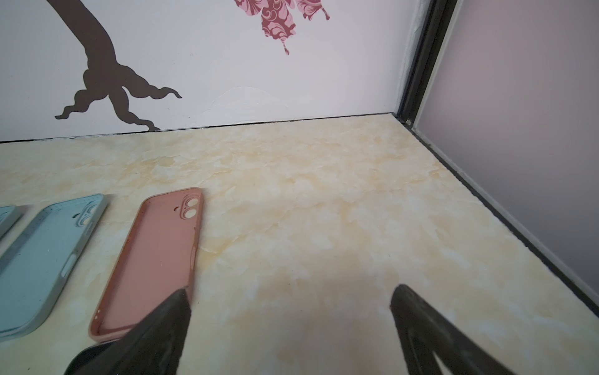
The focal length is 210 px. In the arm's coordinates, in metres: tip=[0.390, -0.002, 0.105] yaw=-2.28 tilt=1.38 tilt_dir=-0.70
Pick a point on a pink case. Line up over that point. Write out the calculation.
Pink case: at (158, 259)
Where the gripper would land: (294, 363)
Gap right in the picture ≈ -0.136 m
Gap up in the picture ≈ 0.079 m
Picture right, in the arm's axes = (cos(yaw), sin(yaw)) = (cos(-2.28), sin(-2.28)) = (-0.651, -0.759)
Picture up, in the arm's axes = (-sin(yaw), cos(yaw)) = (0.759, -0.651)
Move = gap right × picture right + gap up × picture up = -0.136 × (-0.651, -0.759) + 0.079 × (0.759, -0.651) = (0.148, 0.052) m
New position = tip + move = (0.390, -0.002) + (0.148, 0.052) = (0.538, 0.050) m
Length of the move = √(0.148² + 0.052²) = 0.157 m
Lined up already (within 0.02 m)? 0.157 ≥ 0.02, so no
